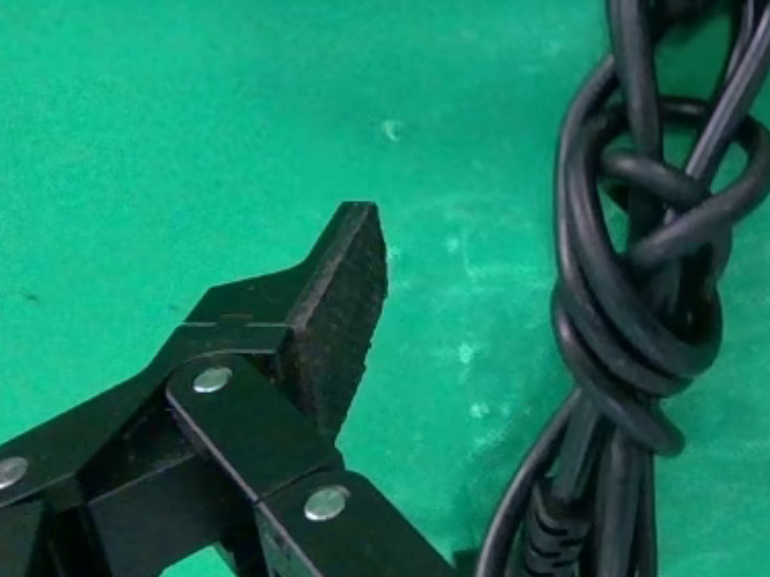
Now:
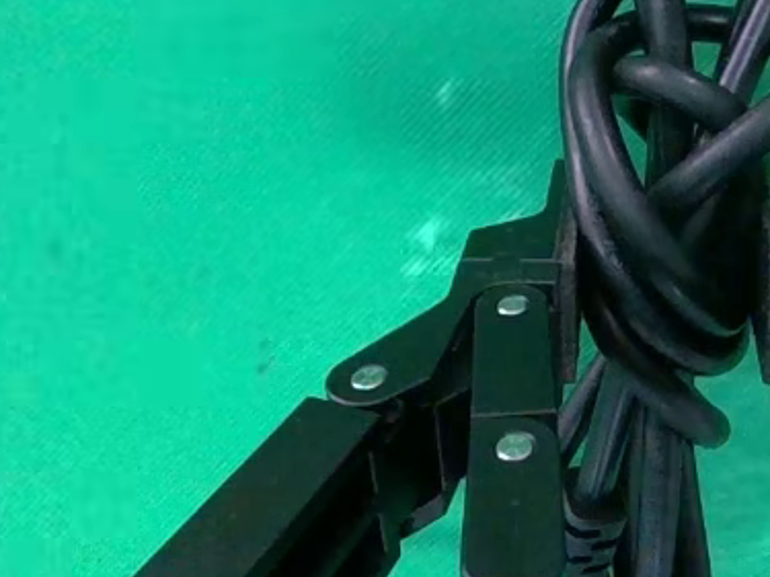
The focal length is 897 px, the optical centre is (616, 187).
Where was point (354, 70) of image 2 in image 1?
[313, 116]
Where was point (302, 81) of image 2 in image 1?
[266, 128]
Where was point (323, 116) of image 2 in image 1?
[287, 160]
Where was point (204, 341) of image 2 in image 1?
hidden
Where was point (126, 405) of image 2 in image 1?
hidden
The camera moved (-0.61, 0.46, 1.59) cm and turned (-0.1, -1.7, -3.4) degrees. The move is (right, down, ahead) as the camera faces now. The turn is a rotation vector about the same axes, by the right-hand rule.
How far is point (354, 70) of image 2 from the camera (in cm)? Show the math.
Same point in image 1: (313, 116)
Lens distortion: small
Without the rotation = (313, 116) rotated by (0.1, 1.7, 3.4) degrees = (347, 98)
Disparity in y = 98 - 70 = 28 px
Pixels from centre = 98 - 187 = -89 px
Depth = (focal length × move down - pixels from centre × move ahead) / disparity = (897 × 0.46 - (-89) × 1.59) / 28 = (412.62 - (-141.51)) / 28 = 554.13 / 28 = 19.8 cm
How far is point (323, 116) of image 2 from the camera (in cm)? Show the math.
Same point in image 1: (287, 160)
Lens distortion: small
Without the rotation = (287, 160) rotated by (0.1, 1.7, 3.4) degrees = (319, 140)
Disparity in y = 140 - 116 = 24 px
Pixels from centre = 140 - 187 = -47 px
Depth = (focal length × move down - pixels from centre × move ahead) / disparity = (897 × 0.46 - (-47) × 1.59) / 24 = (412.62 - (-74.73)) / 24 = 487.35 / 24 = 20.3 cm
